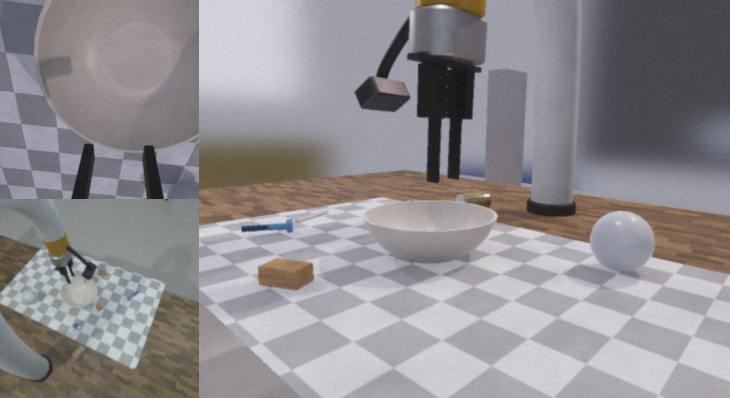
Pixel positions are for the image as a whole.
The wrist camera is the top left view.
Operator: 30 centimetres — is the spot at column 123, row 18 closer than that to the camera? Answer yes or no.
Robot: yes
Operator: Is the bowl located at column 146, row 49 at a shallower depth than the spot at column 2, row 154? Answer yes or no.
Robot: yes
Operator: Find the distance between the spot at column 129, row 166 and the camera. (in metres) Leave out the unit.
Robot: 0.257
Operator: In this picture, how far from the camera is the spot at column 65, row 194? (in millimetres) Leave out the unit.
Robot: 308
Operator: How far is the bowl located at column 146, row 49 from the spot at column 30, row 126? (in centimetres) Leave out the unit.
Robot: 17.1
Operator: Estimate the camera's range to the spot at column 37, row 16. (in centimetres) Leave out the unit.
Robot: 16.9
